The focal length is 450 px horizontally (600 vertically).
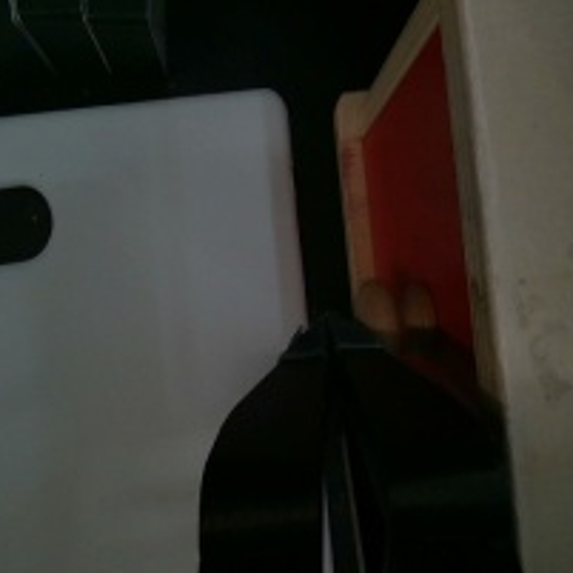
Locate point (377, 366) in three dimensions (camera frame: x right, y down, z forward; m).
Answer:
(0.021, 0.014, 0.104)

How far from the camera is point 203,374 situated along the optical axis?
199mm

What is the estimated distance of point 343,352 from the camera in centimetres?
11.3

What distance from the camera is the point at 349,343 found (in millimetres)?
117

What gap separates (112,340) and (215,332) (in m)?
0.04

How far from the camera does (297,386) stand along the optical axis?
0.320 ft

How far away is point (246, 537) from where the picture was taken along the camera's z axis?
7.1cm

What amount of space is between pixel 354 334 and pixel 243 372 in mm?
90

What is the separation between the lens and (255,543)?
0.231ft

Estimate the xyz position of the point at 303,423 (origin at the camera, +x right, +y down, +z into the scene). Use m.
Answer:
(0.003, 0.019, 0.084)

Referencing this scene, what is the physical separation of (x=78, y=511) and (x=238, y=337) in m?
0.09

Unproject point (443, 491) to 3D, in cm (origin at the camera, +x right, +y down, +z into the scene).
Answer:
(2.5, 2.4, 7.0)

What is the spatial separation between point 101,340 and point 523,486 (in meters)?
0.17

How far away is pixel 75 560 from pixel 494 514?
0.18 metres

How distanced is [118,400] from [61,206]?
68 millimetres

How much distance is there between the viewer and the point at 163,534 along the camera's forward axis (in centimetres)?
19.5

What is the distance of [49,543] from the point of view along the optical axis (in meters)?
0.19

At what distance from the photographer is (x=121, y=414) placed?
19.4 centimetres
